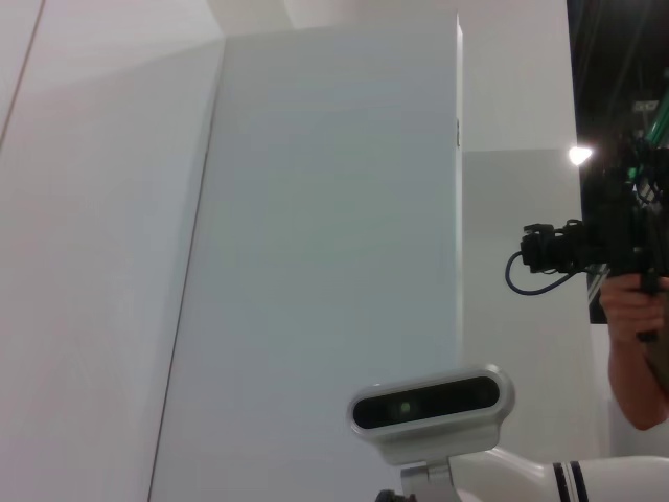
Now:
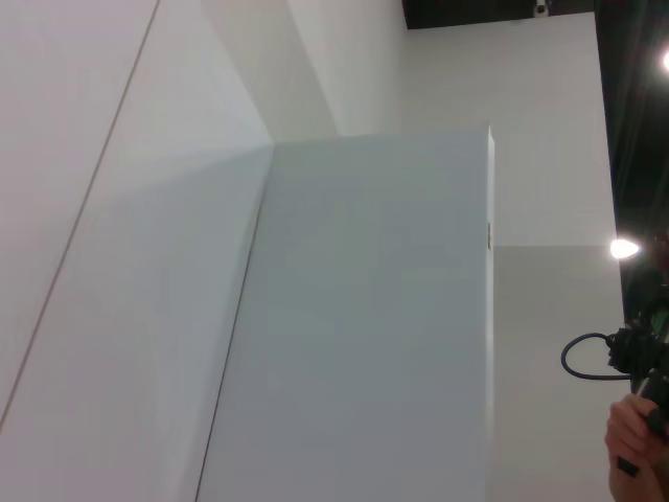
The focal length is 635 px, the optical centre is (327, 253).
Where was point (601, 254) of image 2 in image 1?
[562, 160]
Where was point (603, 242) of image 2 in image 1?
[564, 147]
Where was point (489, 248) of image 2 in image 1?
[458, 146]
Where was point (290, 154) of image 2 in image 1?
[243, 49]
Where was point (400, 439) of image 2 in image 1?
[370, 343]
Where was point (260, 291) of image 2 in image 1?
[218, 198]
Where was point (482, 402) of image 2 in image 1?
[452, 302]
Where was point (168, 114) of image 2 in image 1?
out of view
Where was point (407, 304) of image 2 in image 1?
[374, 207]
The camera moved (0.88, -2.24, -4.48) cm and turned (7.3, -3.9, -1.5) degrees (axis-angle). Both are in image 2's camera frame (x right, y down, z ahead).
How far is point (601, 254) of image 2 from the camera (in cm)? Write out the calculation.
Match in image 1: (562, 160)
Lens distortion: small
Corrected for the turn = (562, 160) rotated by (-7.3, 3.9, 1.5) degrees = (611, 247)
Parallax in x = 611 − 601 = 10 px
Pixels from centre = 611 − 327 = 284 px
Depth = (focal length × move right − pixels from centre × move ahead) / parallax = (635 × 0.88 − 284 × (-4.48)) / 10 = (558.8 − (-1272.32)) / 10 = 1831.12 / 10 = 183.1 cm
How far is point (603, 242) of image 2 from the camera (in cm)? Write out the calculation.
Match in image 1: (564, 147)
Lens distortion: small
Corrected for the turn = (564, 147) rotated by (-7.3, 3.9, 1.5) degrees = (613, 234)
Parallax in x = 613 − 603 = 10 px
Pixels from centre = 613 − 327 = 286 px
Depth = (focal length × move right − pixels from centre × move ahead) / parallax = (635 × 0.88 − 286 × (-4.48)) / 10 = (558.8 − (-1281.28)) / 10 = 1840.08 / 10 = 184.0 cm
